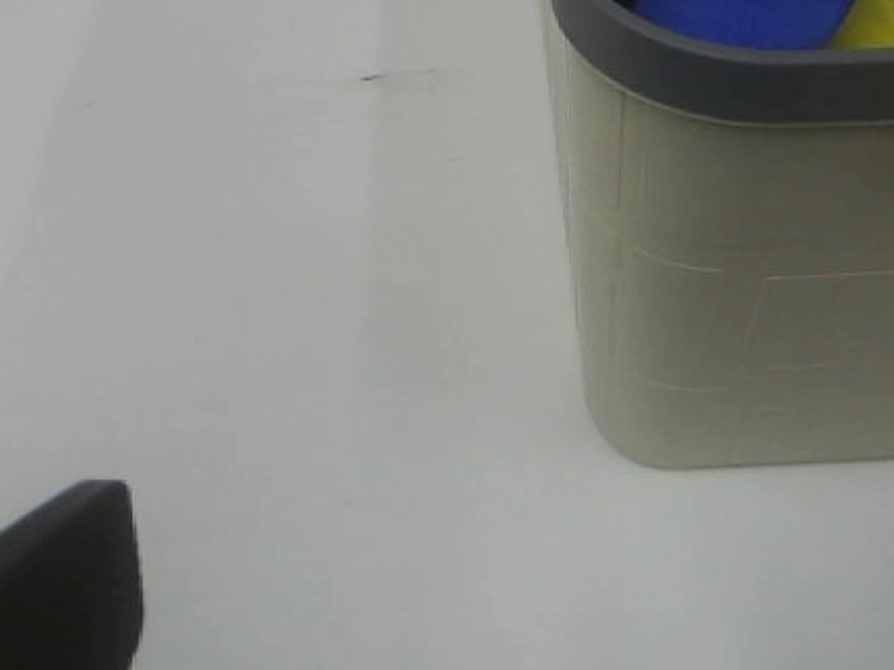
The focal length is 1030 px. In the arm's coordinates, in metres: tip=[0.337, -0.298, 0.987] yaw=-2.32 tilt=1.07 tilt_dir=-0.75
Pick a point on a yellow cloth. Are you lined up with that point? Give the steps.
Yellow cloth: at (888, 19)
Spot straight below the gripper: below the picture
Error right in the picture ≈ 0.180 m
Error up in the picture ≈ 0.356 m
Picture right, in the arm's axes = (cos(yaw), sin(yaw)) = (cos(-2.32), sin(-2.32)) = (-0.681, -0.732)
Picture up, in the arm's axes = (-sin(yaw), cos(yaw)) = (0.732, -0.681)
Move = error right × picture right + error up × picture up = 0.180 × (-0.681, -0.732) + 0.356 × (0.732, -0.681) = (0.138, -0.374) m
Goal = tip + move = (0.337, -0.298) + (0.138, -0.374) = (0.475, -0.672) m
Length of the move = √(0.138² + (-0.374)²) = 0.399 m
Lined up (within 0.02 m)? 0.399 ≥ 0.02, so no
